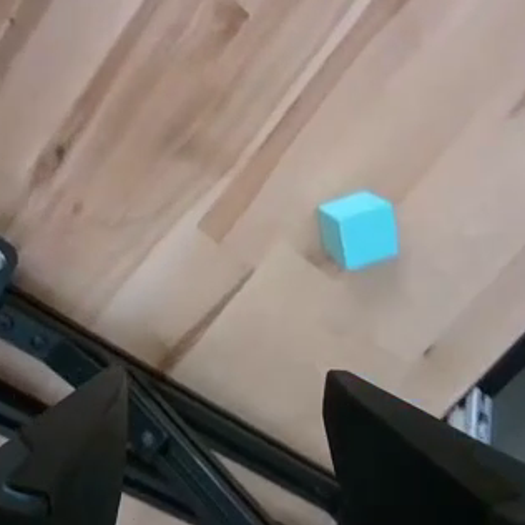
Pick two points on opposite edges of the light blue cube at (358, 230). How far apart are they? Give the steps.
True size ~ 3.9 cm
Endpoints: (350, 195), (367, 265)
Size in pixels = sqrt((367 - 350)**2 + (265 - 195)**2) = 72 px
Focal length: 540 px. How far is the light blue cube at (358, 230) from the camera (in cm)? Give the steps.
Depth = focal length * true size / size in pixels = 540 * 3.9 / 72 = 29.2 cm
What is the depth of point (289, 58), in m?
0.268
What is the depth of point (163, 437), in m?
0.267
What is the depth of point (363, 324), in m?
0.339
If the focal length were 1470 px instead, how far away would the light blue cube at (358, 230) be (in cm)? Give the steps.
Depth = focal length * true size / size in pixels = 1470 * 3.9 / 72 = 79.6 cm
